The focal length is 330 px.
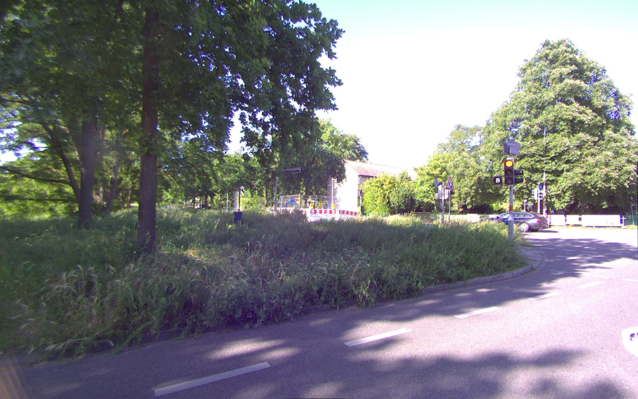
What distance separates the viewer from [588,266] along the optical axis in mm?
8548

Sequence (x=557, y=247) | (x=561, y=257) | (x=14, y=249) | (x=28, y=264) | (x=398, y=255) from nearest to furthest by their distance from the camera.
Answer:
1. (x=28, y=264)
2. (x=14, y=249)
3. (x=398, y=255)
4. (x=561, y=257)
5. (x=557, y=247)

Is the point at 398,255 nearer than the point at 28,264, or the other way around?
the point at 28,264

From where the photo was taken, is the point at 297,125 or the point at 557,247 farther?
the point at 557,247

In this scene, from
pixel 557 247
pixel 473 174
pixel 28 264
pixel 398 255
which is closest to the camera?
pixel 28 264

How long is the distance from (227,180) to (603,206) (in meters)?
39.6

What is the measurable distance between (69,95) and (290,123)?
4960 millimetres

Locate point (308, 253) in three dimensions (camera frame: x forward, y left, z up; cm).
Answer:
(648, 25, -98)

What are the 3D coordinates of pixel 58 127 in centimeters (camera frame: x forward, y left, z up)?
(1772, 1423, 386)

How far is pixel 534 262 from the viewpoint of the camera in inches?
367

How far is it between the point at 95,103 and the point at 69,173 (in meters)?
13.4

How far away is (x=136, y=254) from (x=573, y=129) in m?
33.9

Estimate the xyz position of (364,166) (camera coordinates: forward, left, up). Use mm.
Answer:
(61785, -8163, 6384)

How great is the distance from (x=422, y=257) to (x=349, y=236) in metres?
2.35

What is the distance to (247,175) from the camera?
39581 millimetres

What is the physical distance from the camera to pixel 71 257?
472 cm

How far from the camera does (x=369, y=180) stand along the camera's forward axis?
49.5m

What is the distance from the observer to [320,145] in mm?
32345

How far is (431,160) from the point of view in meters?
41.6

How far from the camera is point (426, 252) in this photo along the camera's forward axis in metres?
6.44

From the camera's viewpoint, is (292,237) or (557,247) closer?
(292,237)

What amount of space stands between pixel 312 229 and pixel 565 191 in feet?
88.5

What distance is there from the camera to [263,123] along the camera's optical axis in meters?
7.95
